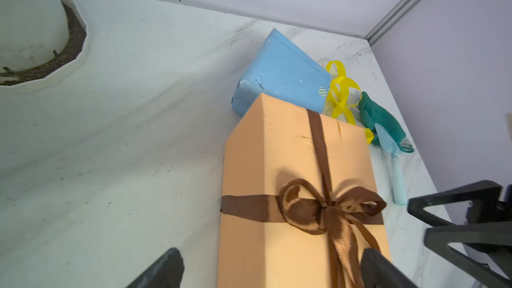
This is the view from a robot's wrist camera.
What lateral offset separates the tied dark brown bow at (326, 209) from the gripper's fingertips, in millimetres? 50 millimetres right
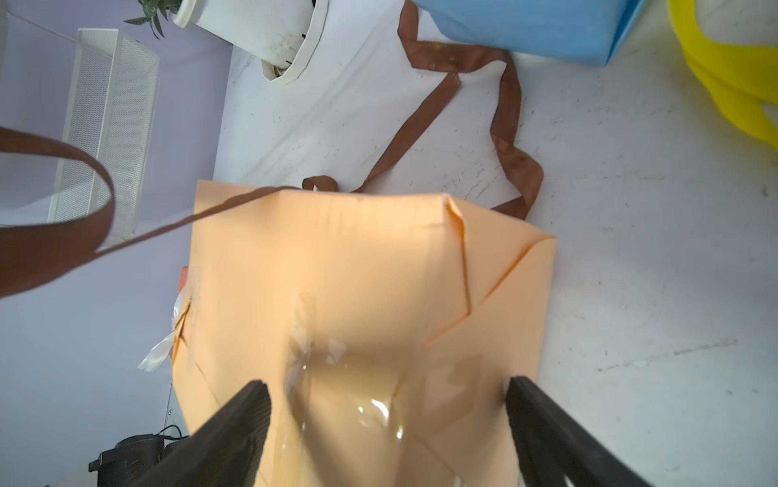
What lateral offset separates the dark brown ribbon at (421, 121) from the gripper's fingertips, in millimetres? 32 millimetres right
